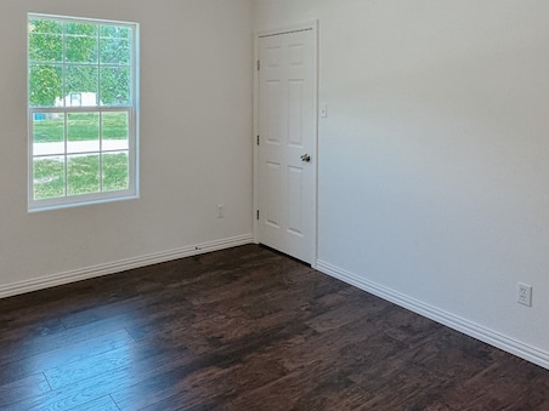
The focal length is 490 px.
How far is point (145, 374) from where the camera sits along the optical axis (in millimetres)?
2588

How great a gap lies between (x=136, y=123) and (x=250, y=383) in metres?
2.40

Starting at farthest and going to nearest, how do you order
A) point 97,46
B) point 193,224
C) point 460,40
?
point 193,224, point 97,46, point 460,40

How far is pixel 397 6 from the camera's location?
3.32 meters

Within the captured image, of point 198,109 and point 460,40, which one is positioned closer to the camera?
point 460,40

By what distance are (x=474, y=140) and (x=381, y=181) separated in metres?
0.75

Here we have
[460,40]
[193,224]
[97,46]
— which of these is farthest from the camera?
[193,224]

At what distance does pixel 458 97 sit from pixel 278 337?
1849mm

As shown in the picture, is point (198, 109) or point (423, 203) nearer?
point (423, 203)

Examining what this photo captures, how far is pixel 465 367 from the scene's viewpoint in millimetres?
2789

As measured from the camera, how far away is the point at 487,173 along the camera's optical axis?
2975mm

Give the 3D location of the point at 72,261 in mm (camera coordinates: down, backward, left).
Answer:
(443, -3809, 1609)

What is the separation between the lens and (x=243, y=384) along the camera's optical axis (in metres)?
2.53

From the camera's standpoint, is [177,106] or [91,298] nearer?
[91,298]

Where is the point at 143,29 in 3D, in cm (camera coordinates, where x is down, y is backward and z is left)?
(-146, -390, 108)

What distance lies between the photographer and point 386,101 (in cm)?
349

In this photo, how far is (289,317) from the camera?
3.33 meters

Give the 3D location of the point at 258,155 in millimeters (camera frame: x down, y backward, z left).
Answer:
(-493, -4775, 165)

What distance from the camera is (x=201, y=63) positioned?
4290mm

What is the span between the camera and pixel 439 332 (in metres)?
3.19

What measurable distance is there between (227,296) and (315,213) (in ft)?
3.49

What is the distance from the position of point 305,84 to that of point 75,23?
1906 millimetres

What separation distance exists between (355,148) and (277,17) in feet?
4.89
